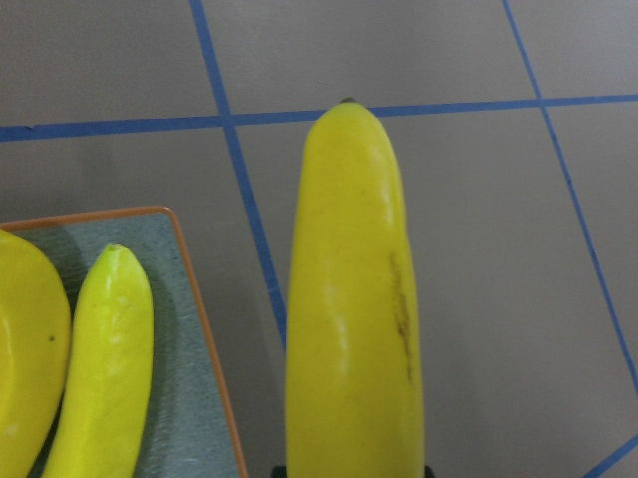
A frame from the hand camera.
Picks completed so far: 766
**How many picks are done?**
766 picks have been completed so far.

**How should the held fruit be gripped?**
Grip it gently but securely so that it doesn't bruise or slip.

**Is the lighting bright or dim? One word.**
Dim

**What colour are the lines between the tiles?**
The lines between the tiles are blue.

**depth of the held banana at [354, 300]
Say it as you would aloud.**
Five inches.

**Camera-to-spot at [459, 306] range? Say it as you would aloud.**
Seventeen inches.

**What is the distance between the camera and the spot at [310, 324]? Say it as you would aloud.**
Five inches.

